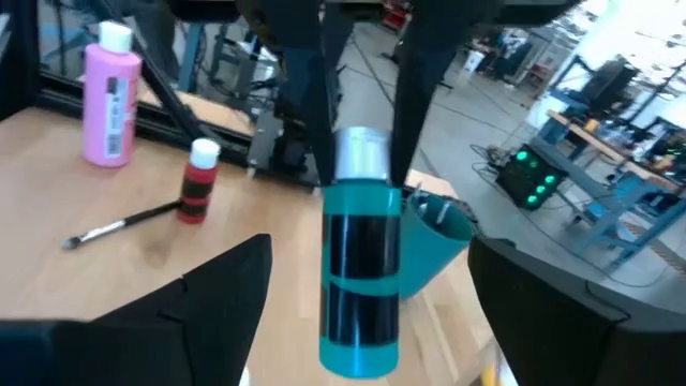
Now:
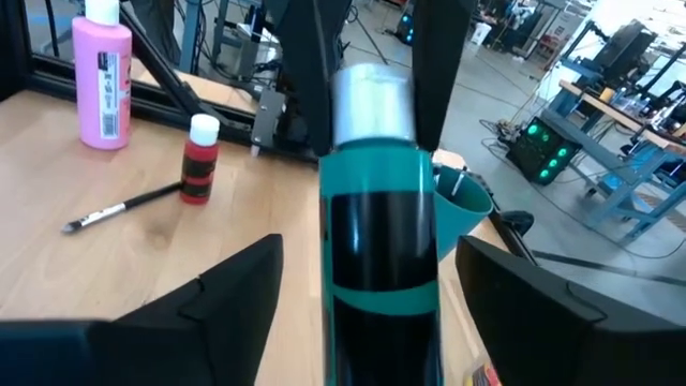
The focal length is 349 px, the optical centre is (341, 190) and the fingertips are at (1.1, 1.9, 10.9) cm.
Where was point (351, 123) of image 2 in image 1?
[347, 166]
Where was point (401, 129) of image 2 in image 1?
[380, 172]
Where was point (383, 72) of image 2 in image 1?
[371, 132]
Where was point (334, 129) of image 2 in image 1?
[335, 167]
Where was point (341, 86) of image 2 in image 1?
[342, 140]
